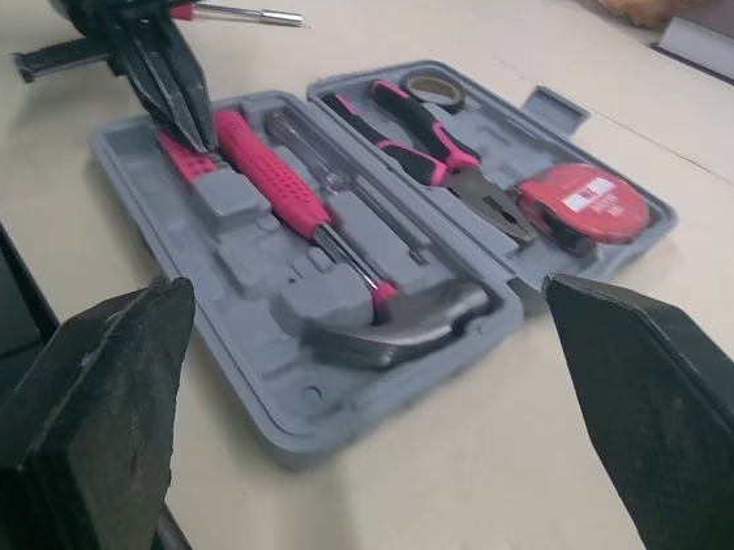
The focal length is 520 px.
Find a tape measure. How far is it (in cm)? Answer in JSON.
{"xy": [578, 203], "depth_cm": 27.0}
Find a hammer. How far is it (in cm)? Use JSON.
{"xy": [416, 327], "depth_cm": 19.7}
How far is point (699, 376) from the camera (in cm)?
6.1
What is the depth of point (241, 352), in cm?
18.6
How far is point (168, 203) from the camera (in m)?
0.241
